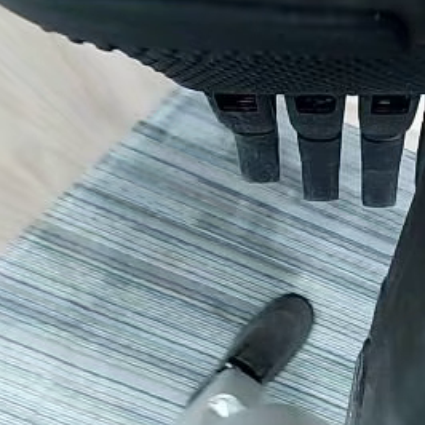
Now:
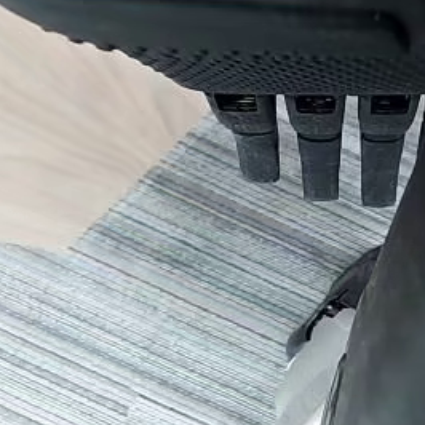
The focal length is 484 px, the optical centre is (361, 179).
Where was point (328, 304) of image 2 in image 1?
[227, 361]
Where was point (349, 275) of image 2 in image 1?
[251, 328]
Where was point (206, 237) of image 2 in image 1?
[96, 294]
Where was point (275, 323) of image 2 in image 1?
[174, 384]
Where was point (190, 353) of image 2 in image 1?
[80, 423]
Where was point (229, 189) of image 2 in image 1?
[122, 242]
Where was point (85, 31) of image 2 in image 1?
on the gripper
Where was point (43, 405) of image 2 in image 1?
out of view
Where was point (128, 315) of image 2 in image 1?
[9, 385]
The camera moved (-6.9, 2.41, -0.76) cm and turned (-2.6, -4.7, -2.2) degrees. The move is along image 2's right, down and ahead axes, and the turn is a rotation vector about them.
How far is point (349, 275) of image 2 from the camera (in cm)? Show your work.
Same point in image 1: (251, 328)
Lens distortion: small
Corrected for the turn = (251, 328) rotated by (2.6, 4.7, 2.2) degrees = (288, 299)
Parallax in x = 288 - 349 = -61 px
Pixels from centre = 288 - 361 = -73 px
Depth = (focal length · move right - pixels from centre · move ahead) / parallax = (484 · (-6.9) - (-73) · (-0.76)) / (-61) = (-3339.6 - 55.48) / (-61) = -3395.08 / (-61) = 55.7 cm
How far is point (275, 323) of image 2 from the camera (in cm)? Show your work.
Same point in image 1: (174, 384)
Lens distortion: small
Corrected for the turn = (174, 384) rotated by (2.6, 4.7, 2.2) degrees = (214, 347)
Parallax in x = 214 - 275 = -61 px
Pixels from centre = 214 - 361 = -147 px
Depth = (focal length · move right - pixels from centre · move ahead) / parallax = (484 · (-6.9) - (-147) · (-0.76)) / (-61) = (-3339.6 - 111.72) / (-61) = -3451.32 / (-61) = 56.6 cm
